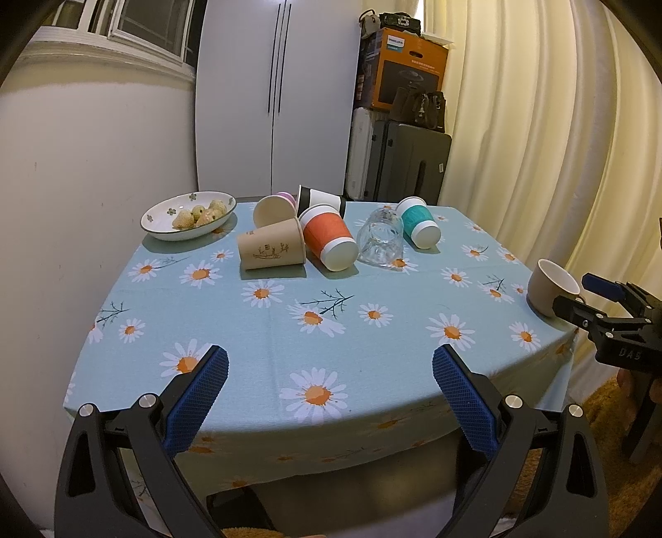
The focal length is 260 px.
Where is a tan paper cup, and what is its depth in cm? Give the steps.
Pixel: (272, 245)
Opposite edges: (238, 249), (303, 240)
Apparent span = √((303 − 238)² + (249 − 240)²) = 66 px
Actual span ≈ 8.9 cm
Distance from the camera = focal length × actual span ÷ apparent span = 260 × 8.9 ÷ 66 = 35.1 cm
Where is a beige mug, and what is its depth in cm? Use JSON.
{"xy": [550, 281], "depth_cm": 29.9}
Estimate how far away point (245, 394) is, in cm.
20.8
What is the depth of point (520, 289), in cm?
38.9
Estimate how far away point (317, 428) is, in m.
0.20
